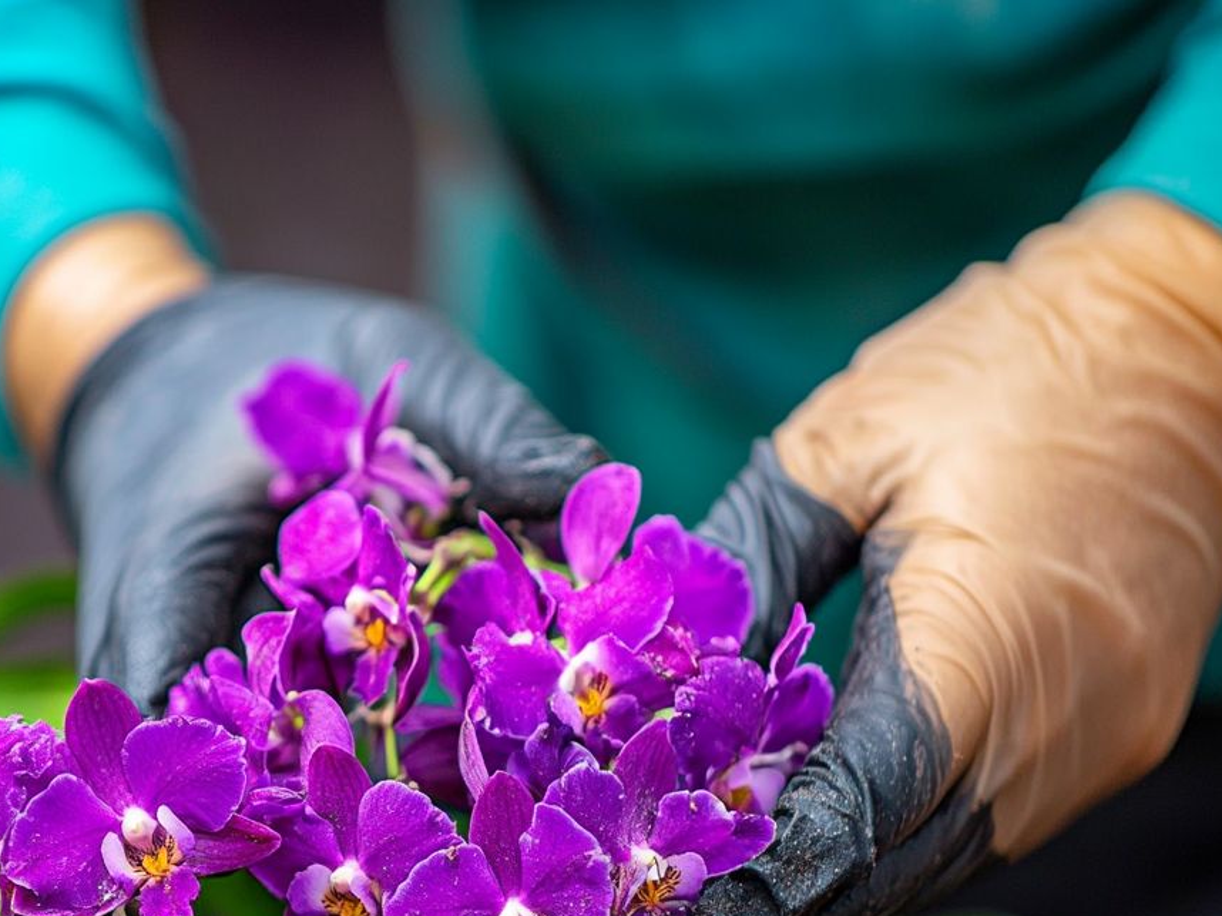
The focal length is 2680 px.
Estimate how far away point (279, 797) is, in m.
0.522
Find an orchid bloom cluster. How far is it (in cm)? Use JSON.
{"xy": [395, 742], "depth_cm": 56.2}
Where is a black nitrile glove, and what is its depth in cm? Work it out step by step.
Position in the image: (214, 470)
Opposite edges: (77, 534), (487, 361)
Span in the image = √((487 - 77)² + (534 - 361)²) = 445 px
Real span ≈ 11.1 cm
Distance = focal length · real span / span in the image = 2680 · 11.1 / 445 = 66.8 cm
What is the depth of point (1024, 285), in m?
0.683
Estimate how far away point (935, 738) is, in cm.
56.2
